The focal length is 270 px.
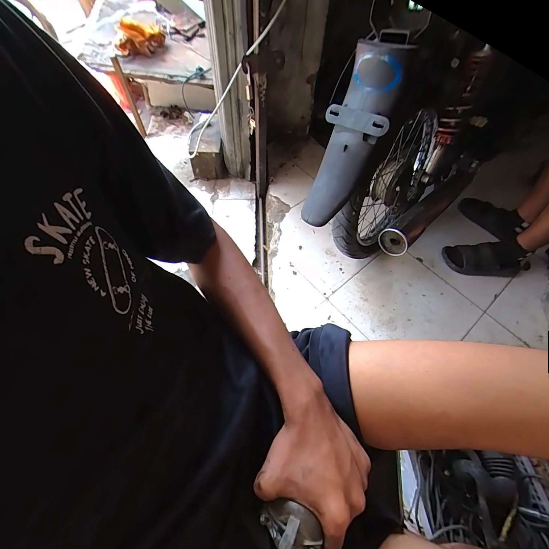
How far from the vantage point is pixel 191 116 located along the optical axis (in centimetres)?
137.1

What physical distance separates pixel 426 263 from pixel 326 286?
400 mm

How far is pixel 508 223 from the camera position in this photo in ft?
3.299

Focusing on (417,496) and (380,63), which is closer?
(380,63)

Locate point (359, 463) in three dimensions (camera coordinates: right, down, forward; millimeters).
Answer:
(82, 181, 260)

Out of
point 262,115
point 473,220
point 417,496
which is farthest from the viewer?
point 473,220

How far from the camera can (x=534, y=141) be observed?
3.188 feet

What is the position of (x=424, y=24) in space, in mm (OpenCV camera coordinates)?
(257, -428, 466)

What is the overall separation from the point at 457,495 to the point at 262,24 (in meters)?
1.221

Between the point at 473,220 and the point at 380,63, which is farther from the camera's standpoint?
the point at 473,220

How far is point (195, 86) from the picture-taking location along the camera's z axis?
1.300 metres

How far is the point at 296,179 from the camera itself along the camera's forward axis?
122.5 centimetres

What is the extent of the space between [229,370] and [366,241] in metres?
0.785

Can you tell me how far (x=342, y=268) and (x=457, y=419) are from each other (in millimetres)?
784

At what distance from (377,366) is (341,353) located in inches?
1.65

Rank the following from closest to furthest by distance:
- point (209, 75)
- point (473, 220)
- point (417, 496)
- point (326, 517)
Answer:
1. point (326, 517)
2. point (417, 496)
3. point (473, 220)
4. point (209, 75)

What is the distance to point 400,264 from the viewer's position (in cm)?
102.9

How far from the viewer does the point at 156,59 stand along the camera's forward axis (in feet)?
4.218

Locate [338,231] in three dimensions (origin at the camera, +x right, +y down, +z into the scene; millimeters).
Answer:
(186, -125, 792)

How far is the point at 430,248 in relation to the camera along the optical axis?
1040 millimetres

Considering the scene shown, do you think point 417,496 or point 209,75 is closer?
point 417,496

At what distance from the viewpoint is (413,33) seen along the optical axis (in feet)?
1.588

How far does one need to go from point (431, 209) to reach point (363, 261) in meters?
0.286
